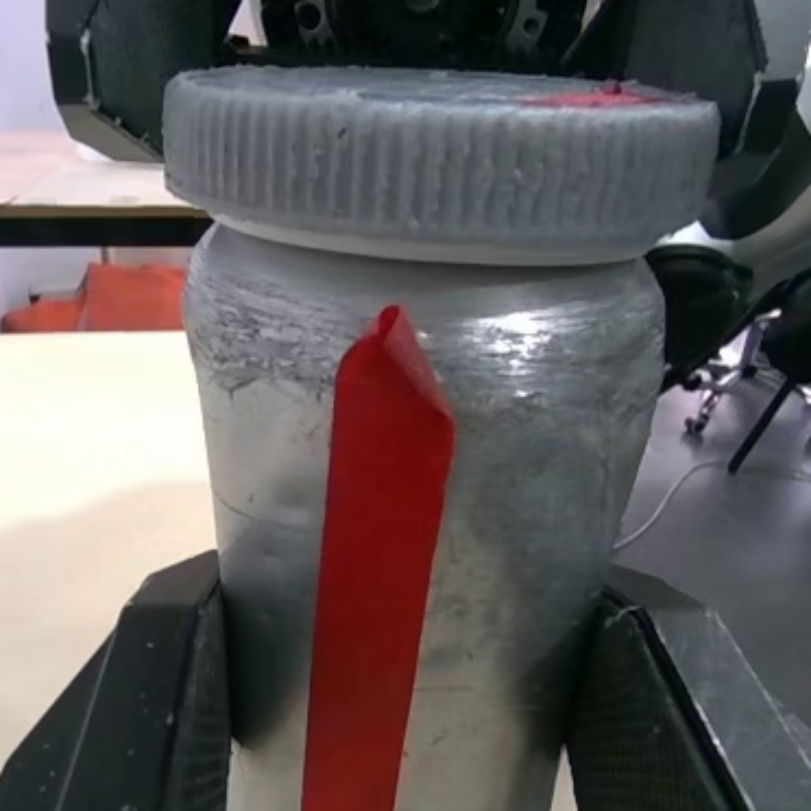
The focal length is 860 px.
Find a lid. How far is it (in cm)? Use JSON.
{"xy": [428, 164], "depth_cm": 6.0}
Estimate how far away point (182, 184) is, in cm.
7.2
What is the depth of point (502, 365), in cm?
6.5
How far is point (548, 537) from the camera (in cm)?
7.3
